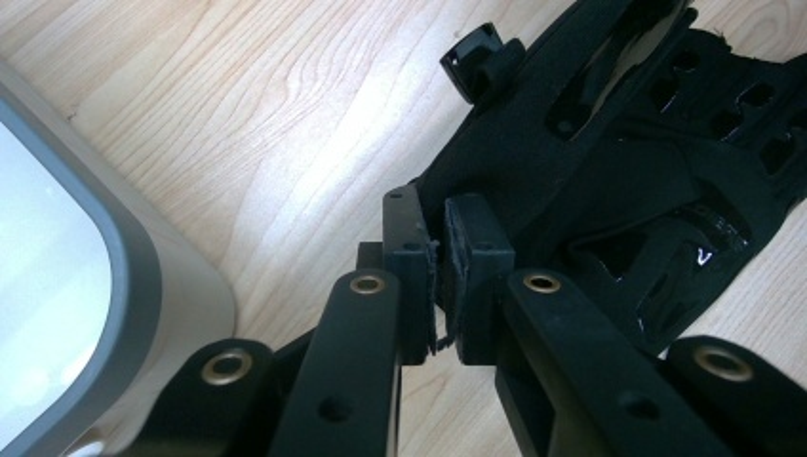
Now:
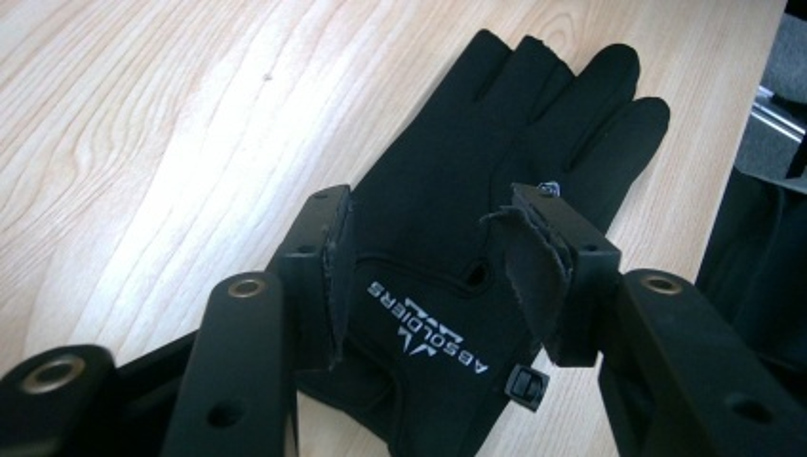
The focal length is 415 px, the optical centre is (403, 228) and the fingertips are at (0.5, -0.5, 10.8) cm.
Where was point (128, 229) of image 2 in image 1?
[321, 150]
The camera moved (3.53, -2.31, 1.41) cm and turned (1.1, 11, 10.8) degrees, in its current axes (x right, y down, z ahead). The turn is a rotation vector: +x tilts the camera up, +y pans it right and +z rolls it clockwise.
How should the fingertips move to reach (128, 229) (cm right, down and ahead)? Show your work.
Match in image 1: (321, 150)
Lens distortion: small
Corrected for the turn = (321, 150) rotated by (-1.1, -11, -10.8) degrees = (221, 179)
Disparity in x = 221 - 128 = 93 px
Pixels from centre = 221 - 403 = -182 px
Depth = (focal length * move right - pixels from centre * move ahead) / disparity = (415 * 3.53 - (-182) * 1.41) / 93 = (1464.95 - (-256.62)) / 93 = 1721.57 / 93 = 18.5 cm
Right of the camera = (x - centre x) * depth / focal length = (128 - 403) * 18.5 / 415 = -12.3 cm
Down from the camera = (y - centre y) * depth / focal length = (229 - 228) * 18.5 / 415 = 0.0 cm
Offset = (right, down, depth) - fingertips = (-12.3, 0.0, 18.5) - (0.5, -0.5, 10.8) = (-12.8, 0.5, 7.7) cm
Between the fingers? no
